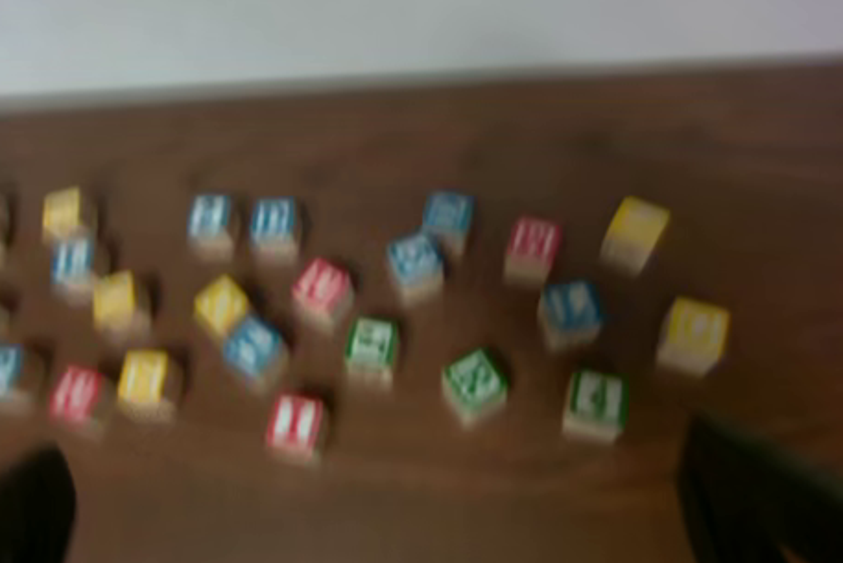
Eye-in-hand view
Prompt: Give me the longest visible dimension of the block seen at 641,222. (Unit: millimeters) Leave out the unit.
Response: 50

